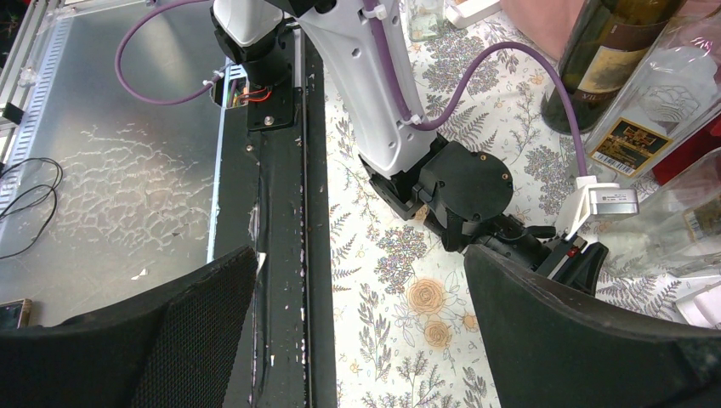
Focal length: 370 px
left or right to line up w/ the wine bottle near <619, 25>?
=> right
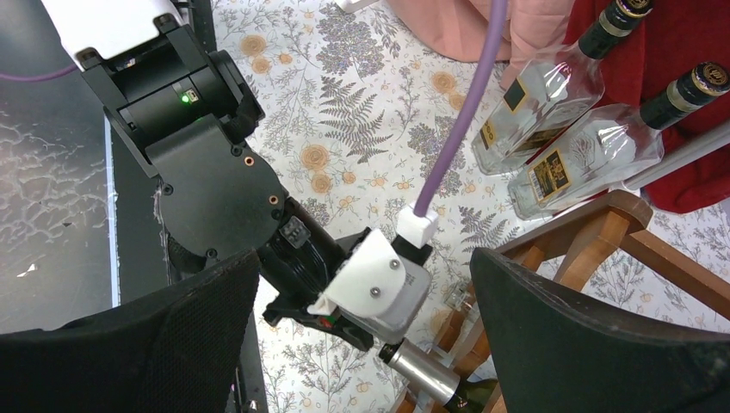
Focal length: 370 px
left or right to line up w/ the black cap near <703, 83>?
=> right
